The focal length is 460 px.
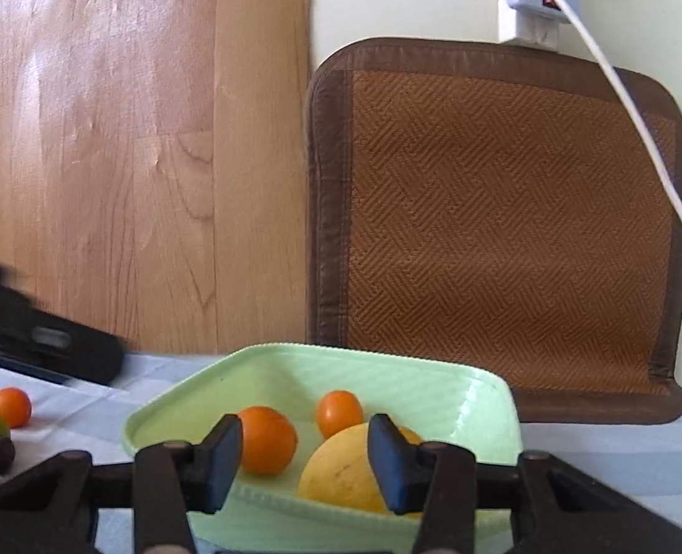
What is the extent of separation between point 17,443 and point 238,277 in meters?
0.250

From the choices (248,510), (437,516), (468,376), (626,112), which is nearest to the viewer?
(437,516)

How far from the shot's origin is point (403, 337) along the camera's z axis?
41.3 cm

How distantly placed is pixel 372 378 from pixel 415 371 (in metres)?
0.029

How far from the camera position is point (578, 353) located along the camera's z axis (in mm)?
399

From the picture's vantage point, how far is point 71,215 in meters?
0.433

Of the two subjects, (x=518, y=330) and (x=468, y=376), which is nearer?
(x=468, y=376)

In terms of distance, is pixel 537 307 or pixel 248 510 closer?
pixel 248 510

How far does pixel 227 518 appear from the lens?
15.7 centimetres

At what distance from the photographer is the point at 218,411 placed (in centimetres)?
25.1

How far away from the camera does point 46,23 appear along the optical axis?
396 millimetres

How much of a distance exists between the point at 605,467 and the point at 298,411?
0.215 meters

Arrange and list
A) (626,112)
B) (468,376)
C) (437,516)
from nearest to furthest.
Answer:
(437,516) < (468,376) < (626,112)

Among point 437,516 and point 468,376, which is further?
point 468,376

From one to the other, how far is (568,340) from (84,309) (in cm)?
49.4

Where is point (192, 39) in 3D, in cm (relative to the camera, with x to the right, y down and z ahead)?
(-13.7, -23.2, 39.0)

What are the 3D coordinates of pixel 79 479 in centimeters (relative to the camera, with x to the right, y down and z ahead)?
(-4.6, 3.6, 6.8)

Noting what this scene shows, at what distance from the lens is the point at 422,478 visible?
0.290 feet

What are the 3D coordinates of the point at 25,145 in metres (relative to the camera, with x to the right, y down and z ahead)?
(-0.352, -0.158, 0.425)

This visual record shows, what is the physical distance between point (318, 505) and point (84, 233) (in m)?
0.416

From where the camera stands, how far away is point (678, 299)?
0.384 meters

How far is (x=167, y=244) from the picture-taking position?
0.430m

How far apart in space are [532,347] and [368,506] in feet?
0.992
